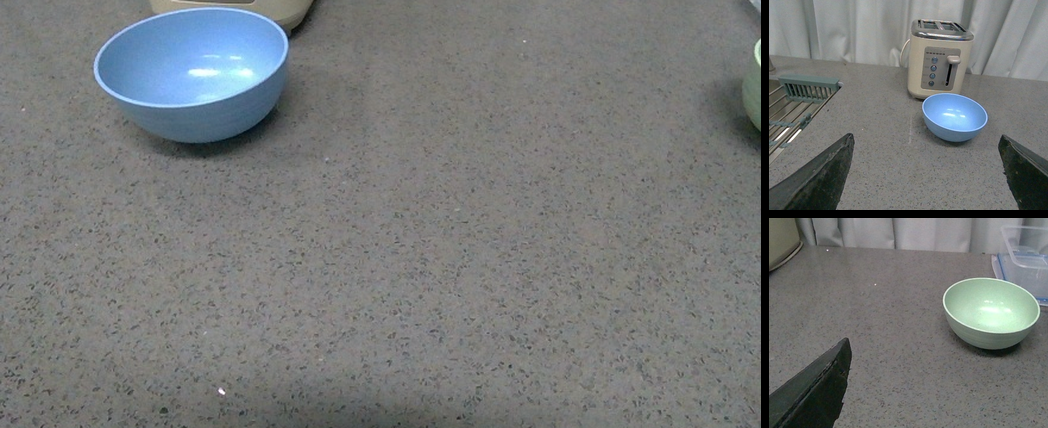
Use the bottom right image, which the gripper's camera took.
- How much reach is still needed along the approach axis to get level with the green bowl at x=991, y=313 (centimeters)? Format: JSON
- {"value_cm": 27.0}
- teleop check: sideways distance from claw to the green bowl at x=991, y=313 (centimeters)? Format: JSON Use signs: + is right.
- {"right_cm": 9.1}
